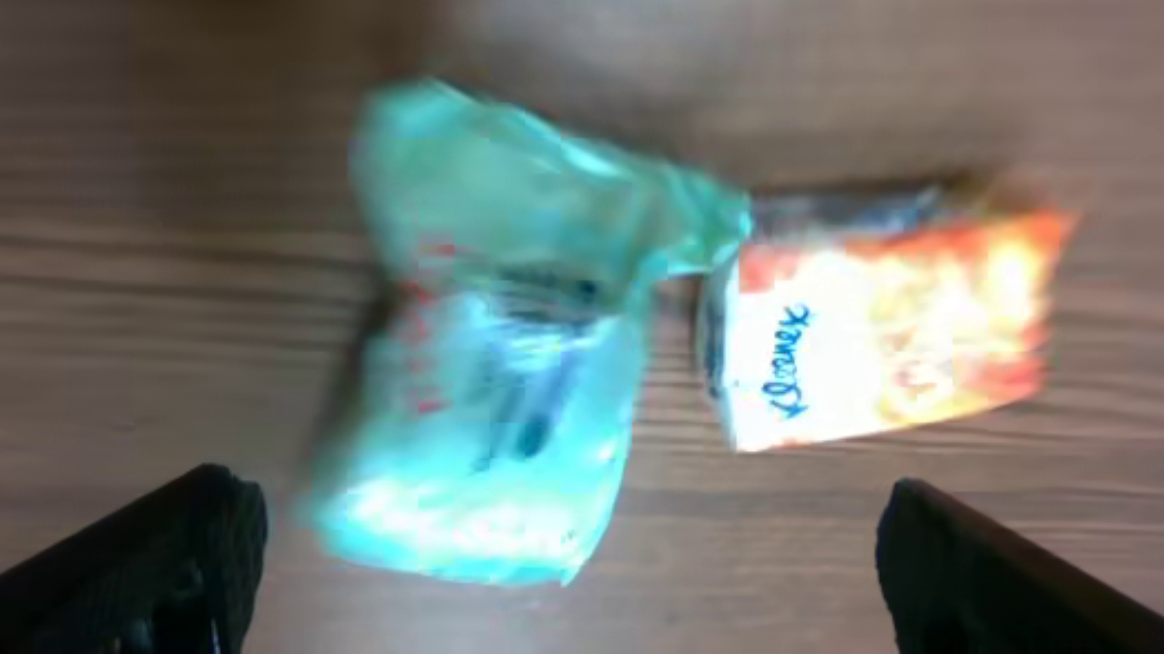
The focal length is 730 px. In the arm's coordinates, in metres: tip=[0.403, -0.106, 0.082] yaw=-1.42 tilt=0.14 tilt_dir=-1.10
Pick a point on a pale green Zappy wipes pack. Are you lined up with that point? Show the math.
Pale green Zappy wipes pack: at (533, 223)
Going straight down, the gripper lands at: (523, 319)
Offset right in the picture ≈ 0.003 m
Offset up in the picture ≈ 0.018 m
Picture right, in the arm's axes = (cos(yaw), sin(yaw)) = (cos(-1.42), sin(-1.42)) = (0.150, -0.989)
Picture up, in the arm's axes = (-sin(yaw), cos(yaw)) = (0.989, 0.150)
Move = offset right × picture right + offset up × picture up = 0.003 × (0.150, -0.989) + 0.018 × (0.989, 0.150) = (0.018, 0.000) m
Goal = tip + move = (0.403, -0.106) + (0.018, 0.000) = (0.421, -0.106) m
Distance to move = √(0.018² + 0.000²) = 0.018 m
Lined up (within 0.02 m)? 0.018 < 0.02, so yes
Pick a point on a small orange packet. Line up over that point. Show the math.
Small orange packet: at (875, 305)
Going straight down, the gripper lands at: (523, 319)
Offset right in the picture ≈ 0.081 m
Offset up in the picture ≈ -0.007 m
Picture right, in the arm's axes = (cos(yaw), sin(yaw)) = (cos(-1.42), sin(-1.42)) = (0.150, -0.989)
Picture up, in the arm's axes = (-sin(yaw), cos(yaw)) = (0.989, 0.150)
Move = offset right × picture right + offset up × picture up = 0.081 × (0.150, -0.989) + (-0.007) × (0.989, 0.150) = (0.005, -0.081) m
Goal = tip + move = (0.403, -0.106) + (0.005, -0.081) = (0.408, -0.187) m
Distance to move = √(0.005² + (-0.081)²) = 0.081 m
Lined up already (within 0.02 m)? 0.081 ≥ 0.02, so no
